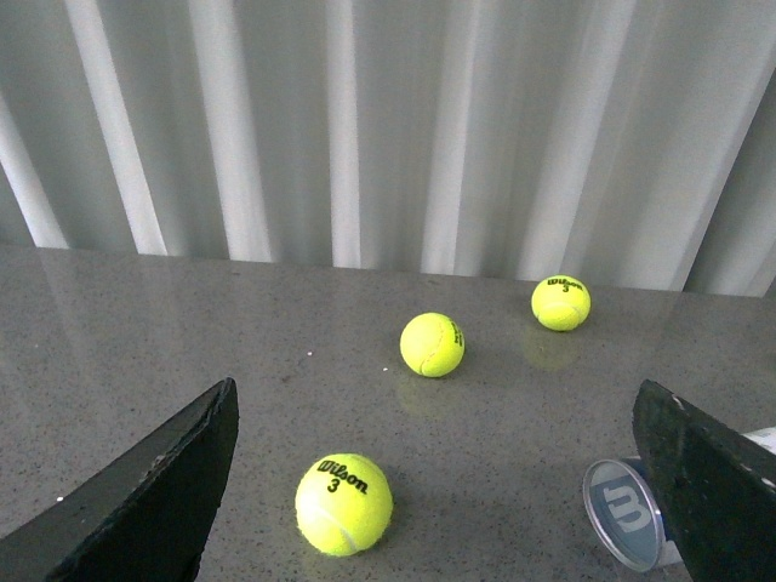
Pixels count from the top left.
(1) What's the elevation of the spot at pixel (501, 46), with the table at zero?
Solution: ~306 mm
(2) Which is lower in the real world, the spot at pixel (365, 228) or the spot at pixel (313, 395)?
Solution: The spot at pixel (313, 395)
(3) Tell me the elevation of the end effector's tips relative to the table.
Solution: ~265 mm
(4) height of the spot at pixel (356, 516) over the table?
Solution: ~49 mm
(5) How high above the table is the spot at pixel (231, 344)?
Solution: ~0 mm
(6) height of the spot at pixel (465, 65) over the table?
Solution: ~285 mm
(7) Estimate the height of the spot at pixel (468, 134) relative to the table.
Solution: ~207 mm
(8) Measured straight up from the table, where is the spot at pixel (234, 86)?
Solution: ~247 mm
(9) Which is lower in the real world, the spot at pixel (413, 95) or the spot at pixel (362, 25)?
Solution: The spot at pixel (413, 95)
